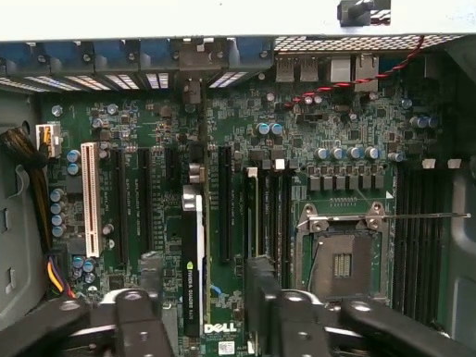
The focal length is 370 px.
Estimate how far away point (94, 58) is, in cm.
16.5
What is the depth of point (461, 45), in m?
0.22
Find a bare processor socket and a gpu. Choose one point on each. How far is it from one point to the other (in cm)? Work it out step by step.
Bare processor socket: pixel (340, 260), depth ≈ 29.4 cm
Gpu: pixel (192, 288), depth ≈ 22.1 cm
Offset across the image ≈ 12.2 cm
Depth offset = 29.4 − 22.1 = 7.3 cm
Distance = √(offset across the image² + depth offset²) = √(12.2² + 7.3²) = 14.2 cm
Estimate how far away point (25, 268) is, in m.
0.25
